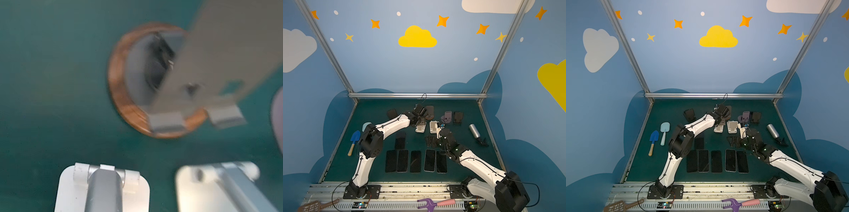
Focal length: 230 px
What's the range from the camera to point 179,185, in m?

About 0.186 m

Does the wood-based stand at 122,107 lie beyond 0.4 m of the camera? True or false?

False

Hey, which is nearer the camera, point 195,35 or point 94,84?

Point 195,35

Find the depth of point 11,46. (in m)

About 0.172 m

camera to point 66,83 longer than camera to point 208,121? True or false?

False

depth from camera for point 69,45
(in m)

About 0.190 m

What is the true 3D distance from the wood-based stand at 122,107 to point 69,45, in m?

About 0.066 m

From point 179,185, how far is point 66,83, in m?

About 0.120 m

